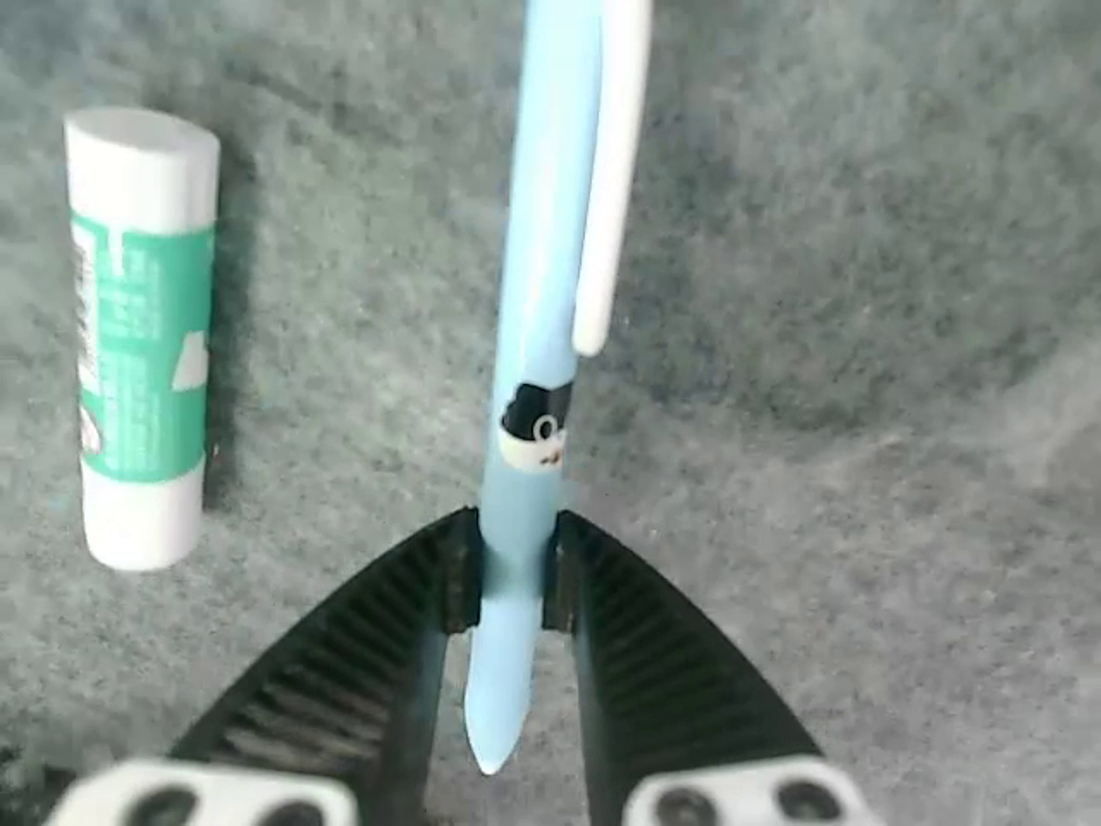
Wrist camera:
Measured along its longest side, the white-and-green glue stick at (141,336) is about 88 mm.
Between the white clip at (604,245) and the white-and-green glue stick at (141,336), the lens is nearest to the white clip.
